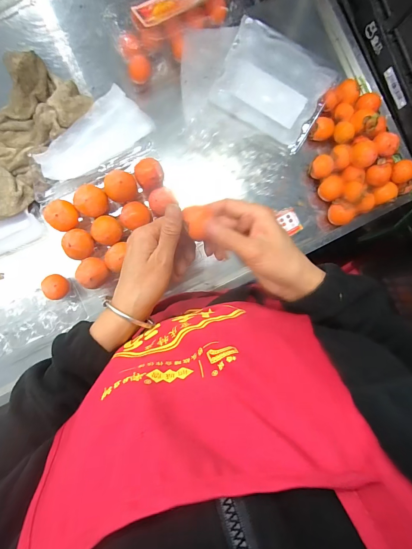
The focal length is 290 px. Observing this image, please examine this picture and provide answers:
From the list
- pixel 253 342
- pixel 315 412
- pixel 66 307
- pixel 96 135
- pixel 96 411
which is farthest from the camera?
pixel 66 307

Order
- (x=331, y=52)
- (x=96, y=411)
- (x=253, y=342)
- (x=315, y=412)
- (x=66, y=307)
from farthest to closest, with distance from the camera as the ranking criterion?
1. (x=331, y=52)
2. (x=66, y=307)
3. (x=253, y=342)
4. (x=96, y=411)
5. (x=315, y=412)

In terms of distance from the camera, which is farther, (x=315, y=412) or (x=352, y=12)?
(x=352, y=12)

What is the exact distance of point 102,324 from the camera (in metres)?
0.307

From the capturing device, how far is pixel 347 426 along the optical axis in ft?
0.535

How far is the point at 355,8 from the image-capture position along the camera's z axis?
585 mm

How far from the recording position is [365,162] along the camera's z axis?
1.767 ft

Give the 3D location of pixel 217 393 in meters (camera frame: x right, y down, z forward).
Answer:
(0.008, 0.082, 0.199)

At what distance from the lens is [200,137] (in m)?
0.587

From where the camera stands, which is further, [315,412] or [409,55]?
[409,55]

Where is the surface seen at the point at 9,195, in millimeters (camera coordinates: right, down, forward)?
(-338, -137, 500)

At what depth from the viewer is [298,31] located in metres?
0.657

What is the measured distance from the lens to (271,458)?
0.153 m

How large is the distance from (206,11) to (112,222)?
0.466 m

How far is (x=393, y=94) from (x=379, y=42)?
3.92 inches

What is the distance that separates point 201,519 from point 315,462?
0.064m

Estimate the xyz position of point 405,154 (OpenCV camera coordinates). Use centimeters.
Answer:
(40.9, -24.5, 59.4)

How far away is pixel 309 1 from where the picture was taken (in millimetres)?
621

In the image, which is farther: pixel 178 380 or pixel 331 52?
pixel 331 52

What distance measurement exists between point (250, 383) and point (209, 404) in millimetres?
32

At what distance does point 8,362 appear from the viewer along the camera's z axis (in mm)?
509

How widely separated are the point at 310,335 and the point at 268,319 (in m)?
0.051

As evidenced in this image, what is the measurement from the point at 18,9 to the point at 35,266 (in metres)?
0.508
